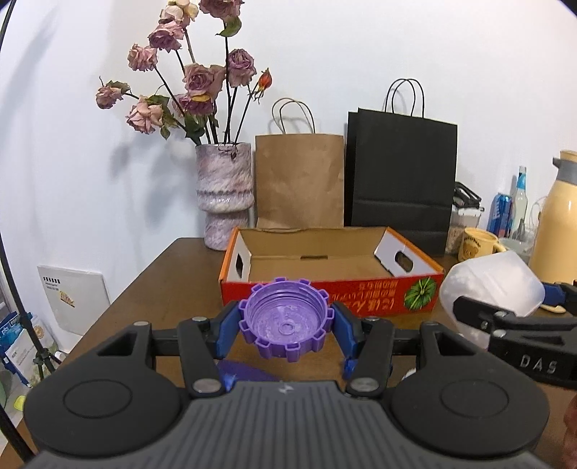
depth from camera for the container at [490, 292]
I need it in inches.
5.5 in
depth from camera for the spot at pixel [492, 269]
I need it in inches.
6.1 in
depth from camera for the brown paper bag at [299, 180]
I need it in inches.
23.5 in
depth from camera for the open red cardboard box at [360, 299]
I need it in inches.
14.0 in
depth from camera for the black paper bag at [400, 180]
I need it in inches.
21.4 in
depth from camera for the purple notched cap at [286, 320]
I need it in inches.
5.8 in
